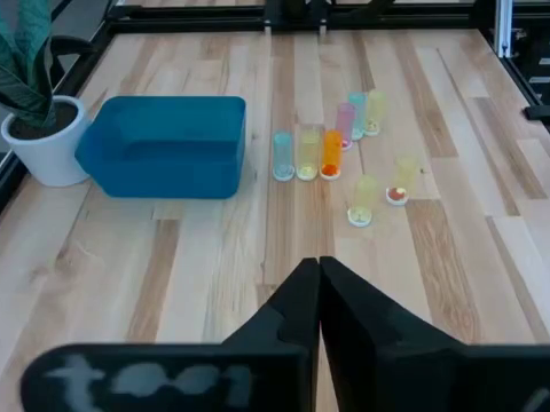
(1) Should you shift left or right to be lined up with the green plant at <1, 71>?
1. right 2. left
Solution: 2.
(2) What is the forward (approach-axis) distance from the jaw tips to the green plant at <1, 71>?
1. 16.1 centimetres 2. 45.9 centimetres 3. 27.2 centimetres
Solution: 3.
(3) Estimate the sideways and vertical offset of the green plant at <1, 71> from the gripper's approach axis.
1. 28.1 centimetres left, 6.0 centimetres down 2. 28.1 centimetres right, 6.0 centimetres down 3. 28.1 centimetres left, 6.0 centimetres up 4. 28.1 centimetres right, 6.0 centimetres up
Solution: 3.
